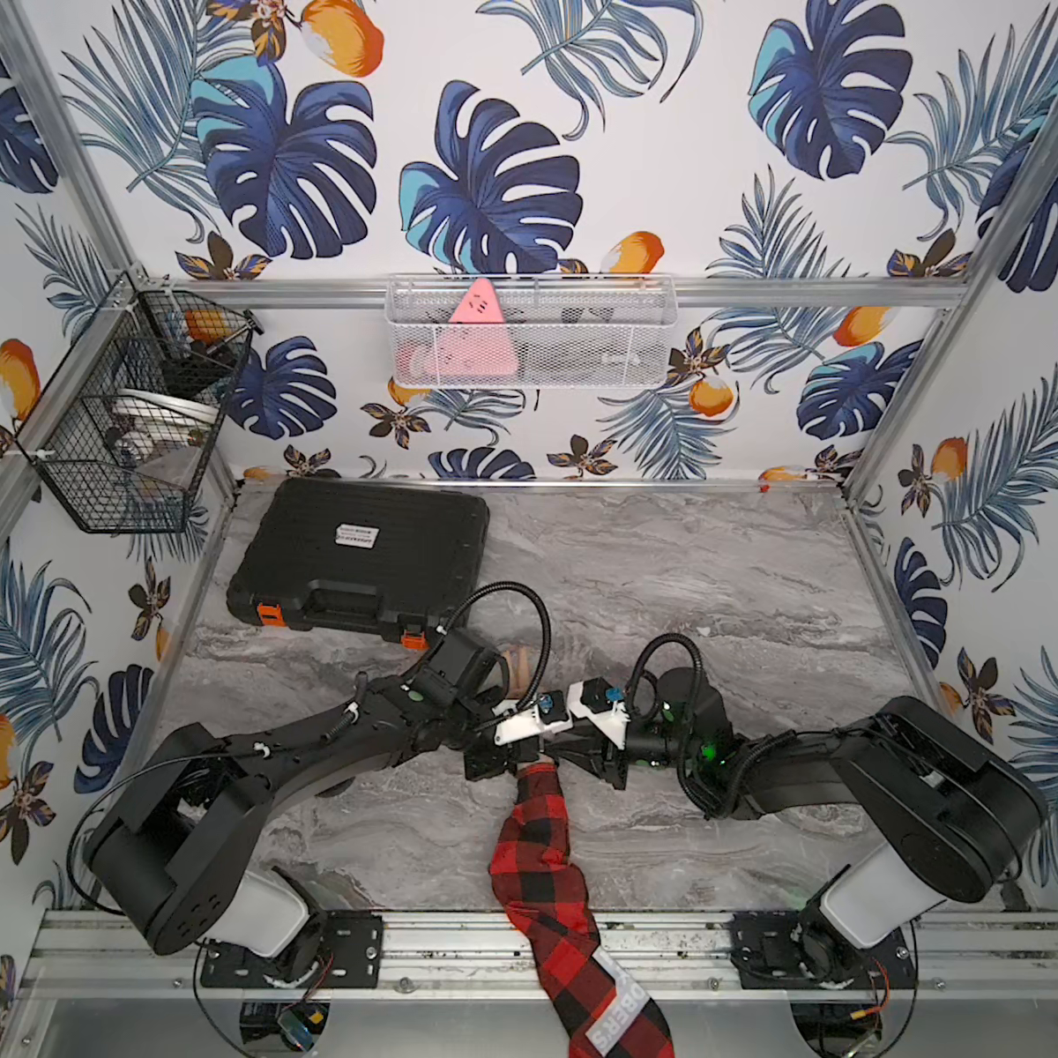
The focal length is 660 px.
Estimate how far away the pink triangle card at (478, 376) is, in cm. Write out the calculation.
True size ~ 10.0 cm
Endpoints: (443, 376), (514, 376)
Size in pixels = 514 - 443 = 71 px
Depth = focal length * true size / size in pixels = 660 * 10.0 / 71 = 93.0 cm
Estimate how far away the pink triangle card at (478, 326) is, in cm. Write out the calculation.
True size ~ 13.5 cm
Endpoints: (478, 277), (478, 376)
Size in pixels = 376 - 277 = 99 px
Depth = focal length * true size / size in pixels = 660 * 13.5 / 99 = 90.0 cm
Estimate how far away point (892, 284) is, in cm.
96.4
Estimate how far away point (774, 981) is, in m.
0.737
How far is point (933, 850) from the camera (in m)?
0.463
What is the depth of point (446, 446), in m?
1.218
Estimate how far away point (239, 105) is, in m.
0.782
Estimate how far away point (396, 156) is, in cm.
82.7
